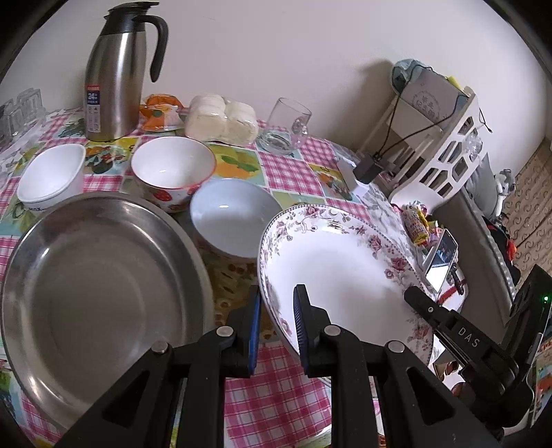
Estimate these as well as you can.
> Tell me the distance between the camera and the large stainless steel basin seen at (100,286).
A. 146 mm
B. 80 mm
A.
> Tell me the distance between the camera and the fruit-printed bowl seen at (172,169).
A. 495 mm
B. 280 mm
B.
> Tell me the distance between the camera and the floral-rimmed plate seen at (337,262).
A. 124 mm
B. 357 mm
C. 210 mm
C.
> Tell me the distance between the camera and the point at (204,70).
A. 390 mm
B. 550 mm
A.
> Tell me the distance between the camera and the point at (175,255).
A. 493 mm
B. 170 mm
C. 346 mm
D. 243 mm
B.
> Tell me the distance between the camera and the pale blue-grey bowl seen at (234,217).
A. 272 mm
B. 174 mm
A.
